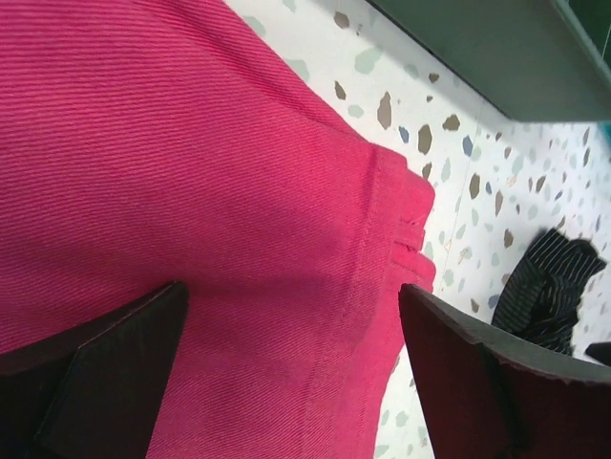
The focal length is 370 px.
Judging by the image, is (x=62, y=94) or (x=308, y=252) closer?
(x=62, y=94)

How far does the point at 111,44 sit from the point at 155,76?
15 millimetres

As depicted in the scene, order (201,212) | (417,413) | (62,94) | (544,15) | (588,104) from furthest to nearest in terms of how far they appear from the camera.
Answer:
(417,413)
(588,104)
(544,15)
(201,212)
(62,94)

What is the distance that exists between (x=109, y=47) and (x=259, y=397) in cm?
15.1

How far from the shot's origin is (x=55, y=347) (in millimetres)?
83

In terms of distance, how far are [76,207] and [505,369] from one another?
13.0 centimetres

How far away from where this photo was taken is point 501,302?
33.3 cm

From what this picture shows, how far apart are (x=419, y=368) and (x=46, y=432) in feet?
0.331

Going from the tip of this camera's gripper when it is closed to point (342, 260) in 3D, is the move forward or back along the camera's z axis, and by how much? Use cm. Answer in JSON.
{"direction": "forward", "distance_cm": 3.4}

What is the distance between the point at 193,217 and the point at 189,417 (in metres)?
0.086

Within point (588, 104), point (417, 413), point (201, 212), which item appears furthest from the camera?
point (417, 413)

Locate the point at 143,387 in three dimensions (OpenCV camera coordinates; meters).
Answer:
(-0.051, 0.047, 0.111)

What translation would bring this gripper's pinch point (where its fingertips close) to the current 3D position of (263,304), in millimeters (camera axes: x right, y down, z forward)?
(-13, 8, 19)

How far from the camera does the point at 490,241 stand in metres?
0.310

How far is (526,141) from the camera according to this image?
320 mm

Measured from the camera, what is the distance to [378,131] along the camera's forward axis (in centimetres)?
21.8

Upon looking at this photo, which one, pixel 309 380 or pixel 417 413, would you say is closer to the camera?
pixel 309 380

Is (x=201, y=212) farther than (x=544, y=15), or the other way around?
(x=544, y=15)

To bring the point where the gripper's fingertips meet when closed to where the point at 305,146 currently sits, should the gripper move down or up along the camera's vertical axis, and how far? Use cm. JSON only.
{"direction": "up", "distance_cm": 6.1}

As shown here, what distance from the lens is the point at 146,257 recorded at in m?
0.138

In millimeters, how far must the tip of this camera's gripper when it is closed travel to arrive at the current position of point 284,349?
40

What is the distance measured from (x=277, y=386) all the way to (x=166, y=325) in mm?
71

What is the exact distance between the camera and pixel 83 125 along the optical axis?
0.117 metres

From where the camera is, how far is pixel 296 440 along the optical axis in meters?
0.186

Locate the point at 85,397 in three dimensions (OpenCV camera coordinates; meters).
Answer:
(-0.050, 0.037, 0.082)

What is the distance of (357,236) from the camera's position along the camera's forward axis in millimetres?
185

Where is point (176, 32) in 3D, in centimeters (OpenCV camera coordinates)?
(-4.6, -6.7, 12.5)
